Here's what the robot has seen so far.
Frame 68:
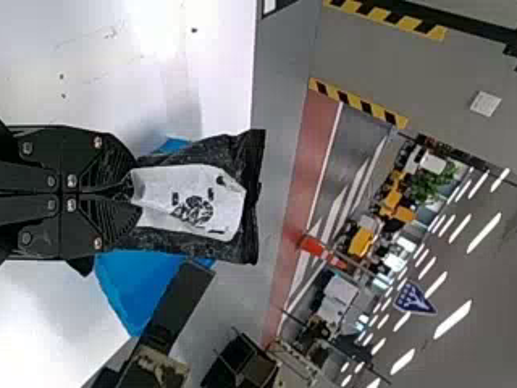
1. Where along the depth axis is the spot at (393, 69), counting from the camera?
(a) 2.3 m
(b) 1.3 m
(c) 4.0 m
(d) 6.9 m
(a) 2.3 m
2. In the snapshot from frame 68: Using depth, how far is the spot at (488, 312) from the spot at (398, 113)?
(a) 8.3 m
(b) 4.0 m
(b) 4.0 m
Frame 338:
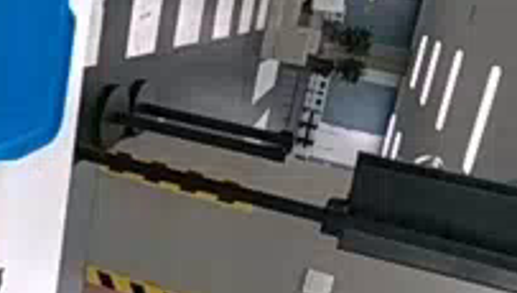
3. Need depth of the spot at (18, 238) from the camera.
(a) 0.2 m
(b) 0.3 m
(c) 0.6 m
(c) 0.6 m
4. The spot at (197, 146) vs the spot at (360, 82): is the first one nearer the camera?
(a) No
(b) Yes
(b) Yes
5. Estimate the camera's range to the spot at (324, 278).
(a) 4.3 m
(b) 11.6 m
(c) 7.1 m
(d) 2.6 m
(d) 2.6 m
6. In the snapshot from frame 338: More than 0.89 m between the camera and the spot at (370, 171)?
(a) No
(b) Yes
(b) Yes
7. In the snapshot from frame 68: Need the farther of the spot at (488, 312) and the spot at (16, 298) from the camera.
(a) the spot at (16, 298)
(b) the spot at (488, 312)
(b) the spot at (488, 312)
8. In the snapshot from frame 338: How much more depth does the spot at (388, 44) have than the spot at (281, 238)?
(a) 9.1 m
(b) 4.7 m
(a) 9.1 m
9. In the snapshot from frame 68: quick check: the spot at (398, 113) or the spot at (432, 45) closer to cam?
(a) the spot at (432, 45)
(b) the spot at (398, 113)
(a) the spot at (432, 45)
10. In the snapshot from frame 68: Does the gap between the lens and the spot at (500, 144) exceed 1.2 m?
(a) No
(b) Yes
(b) Yes
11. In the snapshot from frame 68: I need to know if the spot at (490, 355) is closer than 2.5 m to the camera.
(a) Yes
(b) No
(b) No
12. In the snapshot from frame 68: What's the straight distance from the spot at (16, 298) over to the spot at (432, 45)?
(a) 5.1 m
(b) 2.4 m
(b) 2.4 m
